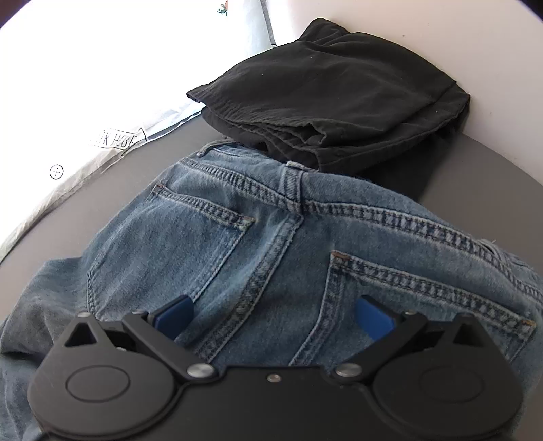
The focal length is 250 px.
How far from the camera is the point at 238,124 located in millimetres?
254

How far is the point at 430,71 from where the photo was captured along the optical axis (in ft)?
0.826

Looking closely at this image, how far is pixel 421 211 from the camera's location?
117 millimetres

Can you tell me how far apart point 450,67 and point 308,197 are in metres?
0.335

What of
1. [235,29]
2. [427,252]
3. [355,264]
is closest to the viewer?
[427,252]

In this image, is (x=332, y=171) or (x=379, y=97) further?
(x=379, y=97)

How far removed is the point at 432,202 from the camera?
0.705 feet

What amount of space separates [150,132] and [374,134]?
0.385m

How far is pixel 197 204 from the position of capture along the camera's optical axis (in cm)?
19.1

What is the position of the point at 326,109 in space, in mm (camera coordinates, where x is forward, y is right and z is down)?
(230, 50, -128)

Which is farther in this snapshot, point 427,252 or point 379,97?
point 379,97

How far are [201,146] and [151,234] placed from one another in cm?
20.7

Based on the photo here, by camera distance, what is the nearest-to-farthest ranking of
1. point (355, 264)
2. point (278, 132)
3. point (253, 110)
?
1. point (355, 264)
2. point (278, 132)
3. point (253, 110)

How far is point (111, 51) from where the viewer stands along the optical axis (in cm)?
26.8

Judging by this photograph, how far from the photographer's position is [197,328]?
13.3cm

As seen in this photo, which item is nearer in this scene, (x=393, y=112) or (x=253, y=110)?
(x=393, y=112)

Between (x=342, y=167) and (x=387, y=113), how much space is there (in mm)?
99

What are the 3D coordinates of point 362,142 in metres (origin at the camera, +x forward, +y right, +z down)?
(0.191, 0.071, -0.077)

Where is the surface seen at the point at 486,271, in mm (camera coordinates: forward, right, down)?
(92, 104, 18)

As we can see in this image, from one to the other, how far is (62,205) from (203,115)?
0.963 ft

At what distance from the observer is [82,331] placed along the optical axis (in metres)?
0.065

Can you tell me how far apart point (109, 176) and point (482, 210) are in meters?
0.520

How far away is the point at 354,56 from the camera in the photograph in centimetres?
27.9
